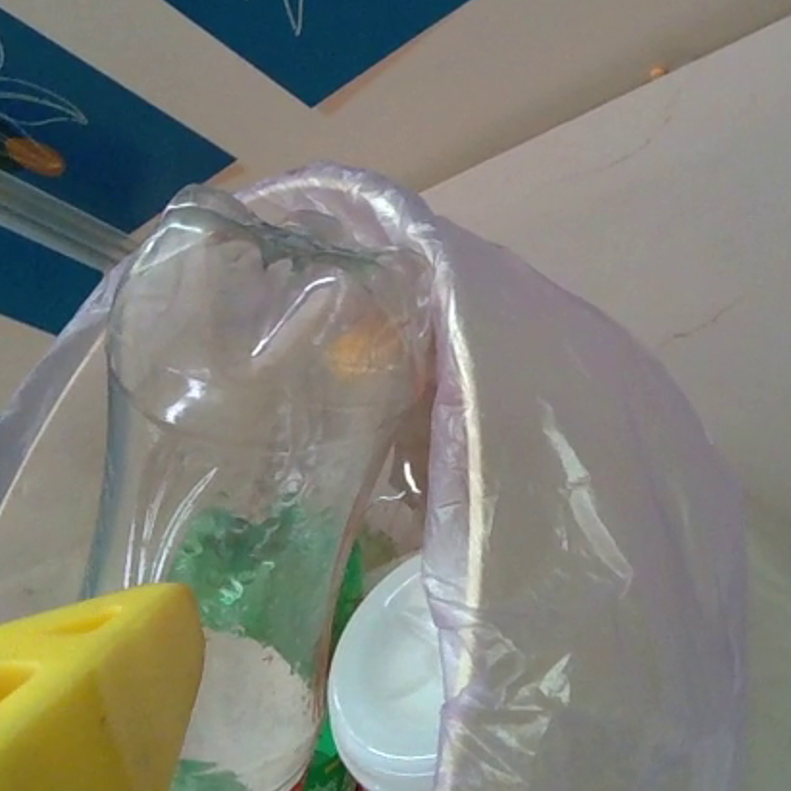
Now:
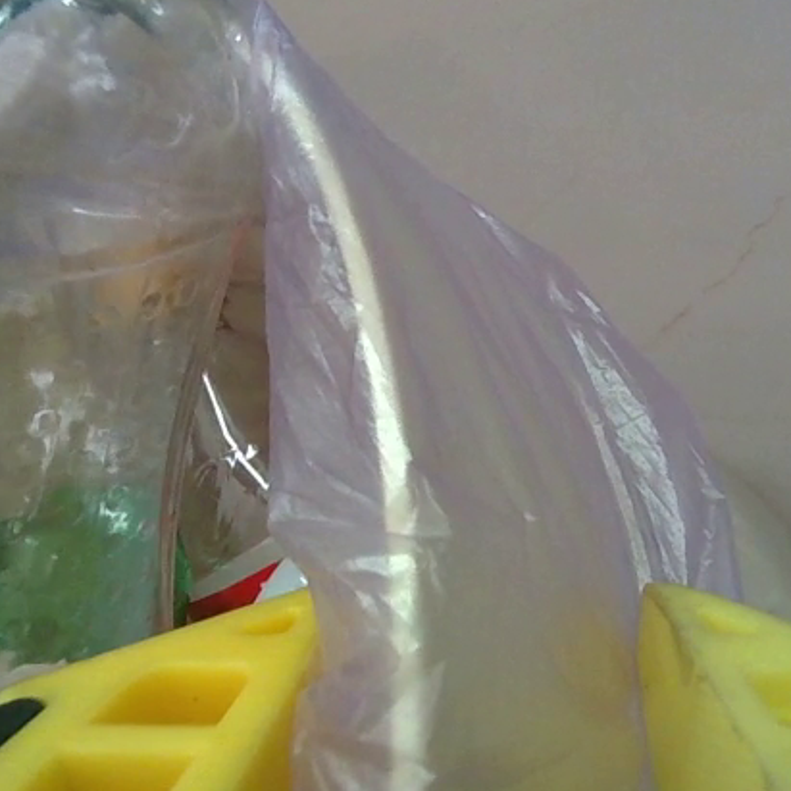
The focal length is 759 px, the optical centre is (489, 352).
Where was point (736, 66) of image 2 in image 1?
[604, 266]
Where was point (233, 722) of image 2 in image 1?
on the gripper
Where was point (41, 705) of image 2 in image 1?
on the gripper
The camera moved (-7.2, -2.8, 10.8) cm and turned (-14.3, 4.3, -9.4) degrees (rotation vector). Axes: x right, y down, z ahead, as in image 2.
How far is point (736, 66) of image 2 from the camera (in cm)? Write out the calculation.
Same point in image 1: (604, 266)
Lens distortion: small
Corrected for the turn = (604, 266) rotated by (14.3, -4.3, 9.4) degrees = (580, 84)
Parallax in x = 580 − 736 = -156 px
Pixels from centre = 580 − 489 = 91 px
Depth = (focal length × move right − pixels from centre × move ahead) / parallax = (759 × (-7.2) − 91 × 10.8) / (-156) = (-5464.8 − 982.8) / (-156) = -6447.6 / (-156) = 41.3 cm
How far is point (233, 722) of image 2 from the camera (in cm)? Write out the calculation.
Same point in image 1: it moves with the camera, so can't triangulate
Depth by eye ≈ 6.1 cm
